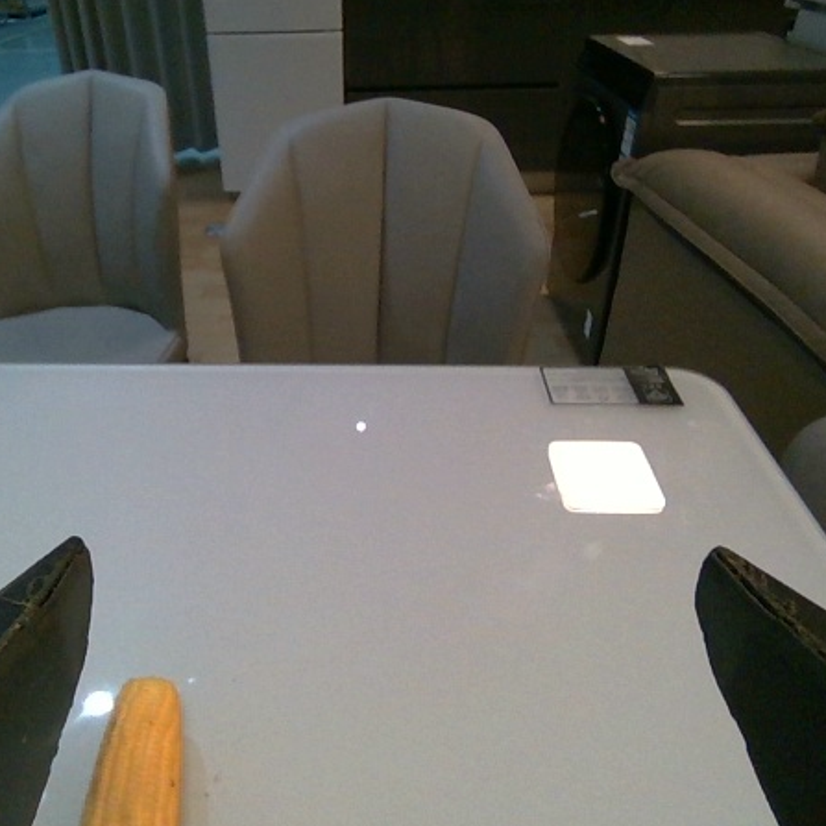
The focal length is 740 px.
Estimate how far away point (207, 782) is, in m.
0.42
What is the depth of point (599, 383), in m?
0.80
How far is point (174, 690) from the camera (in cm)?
43.4
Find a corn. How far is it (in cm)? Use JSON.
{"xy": [135, 765], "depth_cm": 37.8}
